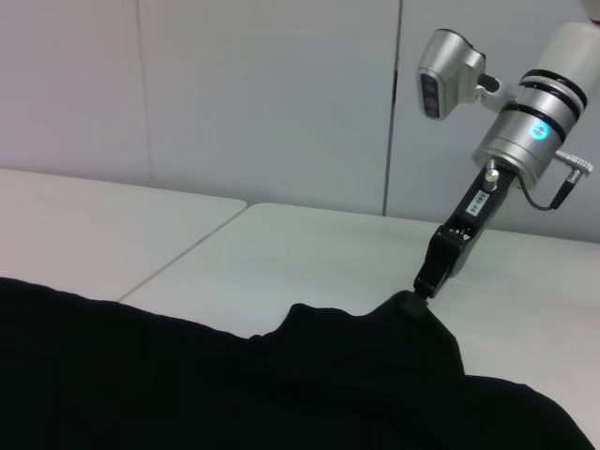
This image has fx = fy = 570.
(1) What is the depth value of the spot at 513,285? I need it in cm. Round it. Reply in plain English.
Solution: Depth: 61cm.
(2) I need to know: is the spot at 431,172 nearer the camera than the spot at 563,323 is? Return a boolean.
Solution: False
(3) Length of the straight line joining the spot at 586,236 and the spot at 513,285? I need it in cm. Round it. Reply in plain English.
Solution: ~21cm
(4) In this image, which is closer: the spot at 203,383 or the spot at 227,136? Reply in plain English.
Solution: The spot at 203,383 is closest.
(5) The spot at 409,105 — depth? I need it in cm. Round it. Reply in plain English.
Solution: Maybe 78cm.
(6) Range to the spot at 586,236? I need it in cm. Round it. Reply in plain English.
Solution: The camera is 75cm from the spot at 586,236.
